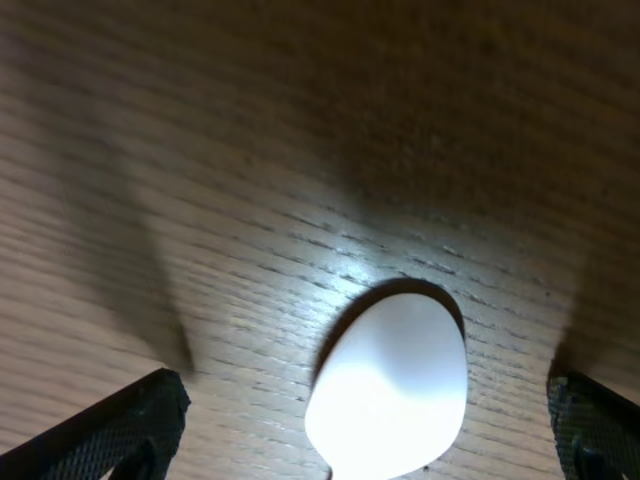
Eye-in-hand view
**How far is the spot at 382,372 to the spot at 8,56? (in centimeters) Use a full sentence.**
distance from the spot at 382,372 to the spot at 8,56 is roughly 8.5 centimeters

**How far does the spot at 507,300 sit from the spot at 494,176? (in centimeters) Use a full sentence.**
The vector from the spot at 494,176 to the spot at 507,300 has a length of 2.7 centimeters.

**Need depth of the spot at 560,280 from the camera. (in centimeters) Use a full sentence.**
The spot at 560,280 is at a depth of 8.0 centimeters.

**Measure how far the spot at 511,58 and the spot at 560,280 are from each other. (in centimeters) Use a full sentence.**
Measured in 3D, the distance from the spot at 511,58 to the spot at 560,280 is 4.3 centimeters.

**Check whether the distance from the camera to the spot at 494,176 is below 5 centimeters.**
no

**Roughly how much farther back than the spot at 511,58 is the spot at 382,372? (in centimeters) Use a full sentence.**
Measured from the camera, the spot at 382,372 sits behind the spot at 511,58 by 2.4 centimeters.

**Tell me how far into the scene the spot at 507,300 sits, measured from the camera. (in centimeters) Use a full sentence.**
The camera is separated from the spot at 507,300 by 8.4 centimeters.

